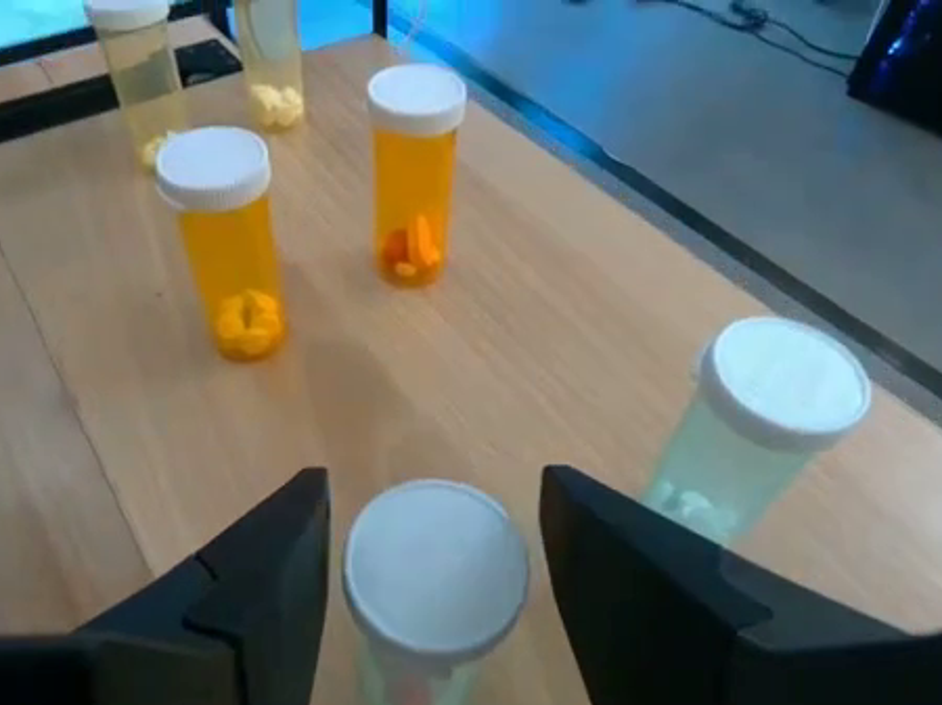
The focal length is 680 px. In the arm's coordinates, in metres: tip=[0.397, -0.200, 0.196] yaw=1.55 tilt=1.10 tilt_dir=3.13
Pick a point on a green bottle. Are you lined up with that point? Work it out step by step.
Green bottle: at (428, 607)
Going straight down, the gripper lands at: (447, 492)
Error right in the image ~ -0.004 m
Error up in the image ~ -0.021 m
Image right, in the arm's axes = (cos(yaw), sin(yaw)) = (cos(1.55), sin(1.55)) = (0.021, 1.000)
Image up, in the arm's axes = (-sin(yaw), cos(yaw)) = (-1.000, 0.021)
Move = error right * image right + error up * image up = -0.004 * (0.021, 1.000) + (-0.021) * (-1.000, 0.021) = (0.021, -0.004) m
New position = tip + move = (0.397, -0.200) + (0.021, -0.004) = (0.418, -0.204) m
Distance to move = sqrt(0.021**2 + (-0.004)**2) = 0.021 m
Lined up (within 0.02 m)? 0.021 >= 0.02, so no
